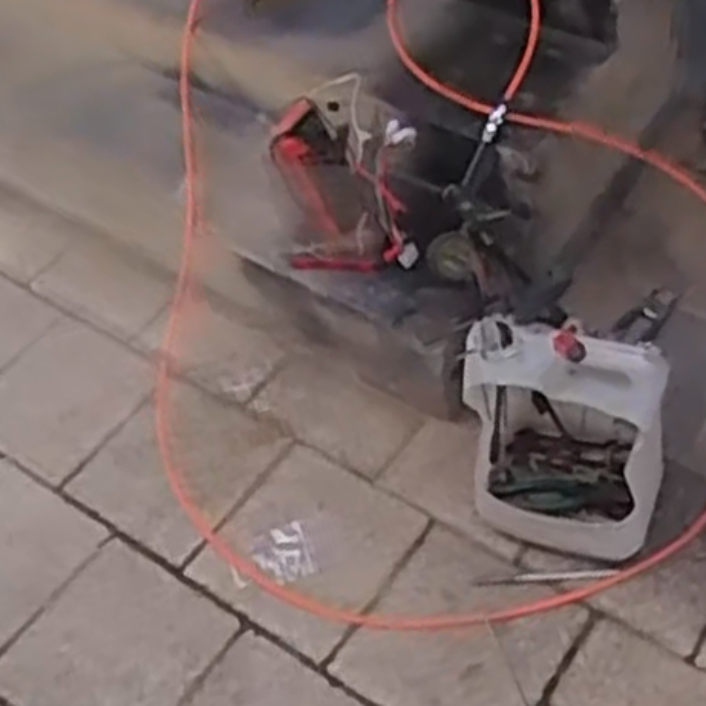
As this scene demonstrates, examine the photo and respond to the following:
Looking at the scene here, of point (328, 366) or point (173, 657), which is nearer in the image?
point (173, 657)

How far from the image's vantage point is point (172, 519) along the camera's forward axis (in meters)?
1.596

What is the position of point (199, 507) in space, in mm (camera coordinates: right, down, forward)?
(-208, 210, 1605)

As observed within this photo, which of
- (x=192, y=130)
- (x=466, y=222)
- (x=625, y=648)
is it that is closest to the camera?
(x=625, y=648)

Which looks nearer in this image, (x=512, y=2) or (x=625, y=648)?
(x=625, y=648)

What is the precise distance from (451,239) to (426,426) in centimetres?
28.2

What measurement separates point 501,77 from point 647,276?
1.251 ft

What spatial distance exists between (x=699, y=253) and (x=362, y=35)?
632 mm

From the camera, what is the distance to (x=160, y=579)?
153.1cm

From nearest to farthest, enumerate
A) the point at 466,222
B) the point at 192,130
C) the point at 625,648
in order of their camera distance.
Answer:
the point at 625,648 < the point at 466,222 < the point at 192,130

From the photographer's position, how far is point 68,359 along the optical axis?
1.793 m

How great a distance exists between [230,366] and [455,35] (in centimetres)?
59.8

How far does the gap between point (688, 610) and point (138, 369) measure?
33.89 inches

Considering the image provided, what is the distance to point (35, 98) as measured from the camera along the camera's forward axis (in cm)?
190.9

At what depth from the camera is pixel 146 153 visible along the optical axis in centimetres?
188.9

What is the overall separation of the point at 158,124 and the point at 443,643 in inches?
38.25

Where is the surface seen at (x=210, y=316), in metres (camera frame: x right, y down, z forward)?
(-0.214, -0.057, 1.741)

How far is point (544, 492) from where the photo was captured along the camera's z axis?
1494 millimetres

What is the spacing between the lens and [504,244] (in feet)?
5.137

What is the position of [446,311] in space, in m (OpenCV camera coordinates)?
(0.126, -0.056, 1.534)

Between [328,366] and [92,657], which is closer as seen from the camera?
[92,657]

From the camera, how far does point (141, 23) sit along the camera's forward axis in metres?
1.919

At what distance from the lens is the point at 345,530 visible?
5.065 feet
